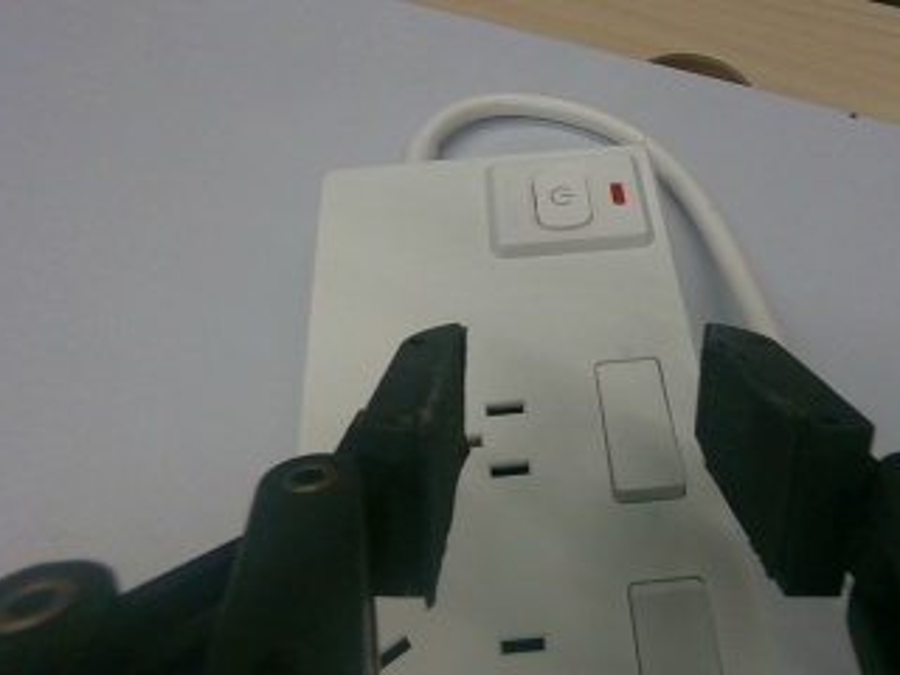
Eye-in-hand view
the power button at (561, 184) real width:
13 mm
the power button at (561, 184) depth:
150 mm
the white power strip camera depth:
111 mm
